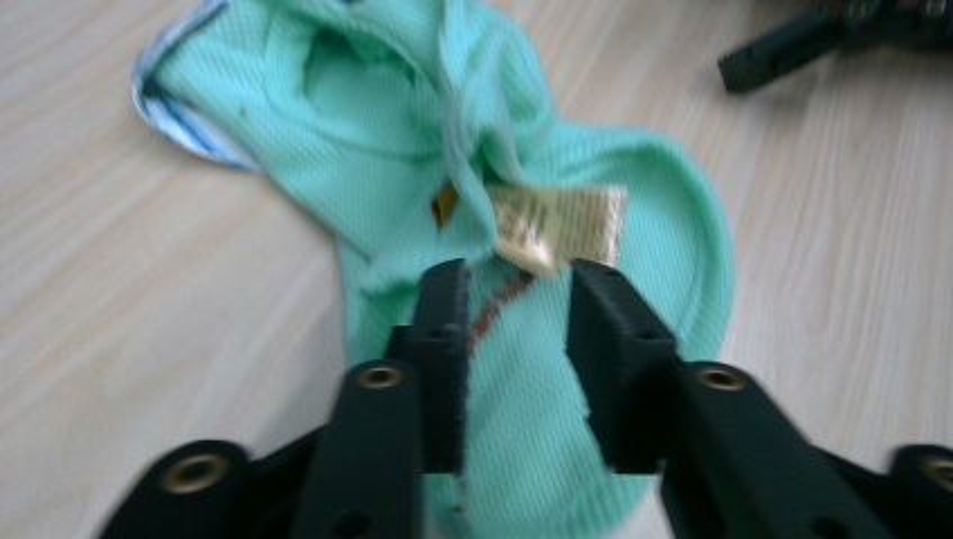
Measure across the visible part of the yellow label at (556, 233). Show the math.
Real span ≈ 2.6 cm
Opposite edges: (556, 275), (557, 189)
Span in pixels = sqrt((557 - 556)^2 + (275 - 189)^2) = 86 px
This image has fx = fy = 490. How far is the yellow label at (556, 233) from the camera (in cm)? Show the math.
Distance = focal length * real span / span in pixels = 490 * 2.6 / 86 = 14.8 cm
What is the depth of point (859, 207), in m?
0.199
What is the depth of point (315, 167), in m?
0.168
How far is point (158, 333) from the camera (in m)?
0.141
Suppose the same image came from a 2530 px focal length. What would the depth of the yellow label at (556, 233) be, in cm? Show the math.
Distance = focal length * real span / span in pixels = 2530 * 2.6 / 86 = 76.5 cm
